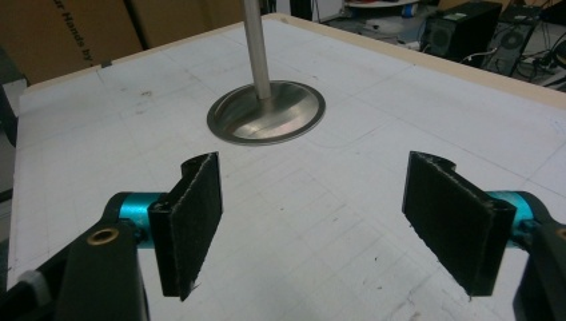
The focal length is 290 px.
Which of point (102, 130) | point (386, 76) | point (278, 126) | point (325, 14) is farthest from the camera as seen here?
point (325, 14)

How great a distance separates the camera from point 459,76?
0.384m

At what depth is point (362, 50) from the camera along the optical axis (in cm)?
47.7

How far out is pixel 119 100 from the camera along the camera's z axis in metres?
0.430

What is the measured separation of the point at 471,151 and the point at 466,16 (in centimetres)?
138.8

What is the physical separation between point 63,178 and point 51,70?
123.3cm

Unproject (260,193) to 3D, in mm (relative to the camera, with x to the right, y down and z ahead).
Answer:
(-19, 29, 258)

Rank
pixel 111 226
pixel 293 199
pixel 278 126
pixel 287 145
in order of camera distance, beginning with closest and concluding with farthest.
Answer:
pixel 111 226, pixel 293 199, pixel 287 145, pixel 278 126

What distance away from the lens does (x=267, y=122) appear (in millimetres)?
337

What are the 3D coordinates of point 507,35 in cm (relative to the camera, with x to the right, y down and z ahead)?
(105.8, -58.5, 135.3)

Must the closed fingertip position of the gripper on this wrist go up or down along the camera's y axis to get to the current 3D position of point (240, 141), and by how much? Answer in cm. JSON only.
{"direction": "up", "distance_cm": 2.7}

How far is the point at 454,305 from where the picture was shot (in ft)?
0.564

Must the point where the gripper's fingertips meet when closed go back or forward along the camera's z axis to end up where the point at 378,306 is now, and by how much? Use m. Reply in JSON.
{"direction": "forward", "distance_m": 0.064}

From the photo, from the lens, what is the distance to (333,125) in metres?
0.326

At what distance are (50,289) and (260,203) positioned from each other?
7.55 inches

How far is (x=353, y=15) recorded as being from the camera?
8.055ft

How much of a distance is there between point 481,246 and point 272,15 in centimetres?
72.0

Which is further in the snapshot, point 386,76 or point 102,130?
point 386,76

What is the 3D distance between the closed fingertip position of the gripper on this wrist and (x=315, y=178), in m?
0.154

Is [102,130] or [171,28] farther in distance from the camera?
[171,28]

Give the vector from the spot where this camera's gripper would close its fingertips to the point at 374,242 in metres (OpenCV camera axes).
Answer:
(0.058, 0.053, 0.097)

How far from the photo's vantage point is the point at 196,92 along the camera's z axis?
423 millimetres

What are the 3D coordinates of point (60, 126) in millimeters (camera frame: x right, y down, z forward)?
(-301, -46, 391)

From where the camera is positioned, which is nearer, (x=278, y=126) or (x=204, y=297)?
(x=204, y=297)

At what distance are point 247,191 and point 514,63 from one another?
5.526 ft

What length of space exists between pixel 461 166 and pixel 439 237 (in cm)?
20.4

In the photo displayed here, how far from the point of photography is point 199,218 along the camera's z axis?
0.271ft
